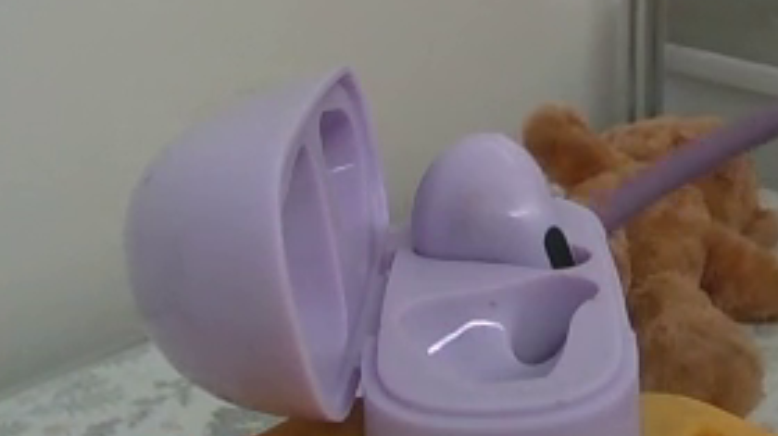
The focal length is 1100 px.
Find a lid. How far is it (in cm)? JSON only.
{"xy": [257, 237], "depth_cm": 7.4}
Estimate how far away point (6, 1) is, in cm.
66.0
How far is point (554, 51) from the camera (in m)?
1.012
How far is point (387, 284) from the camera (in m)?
0.087
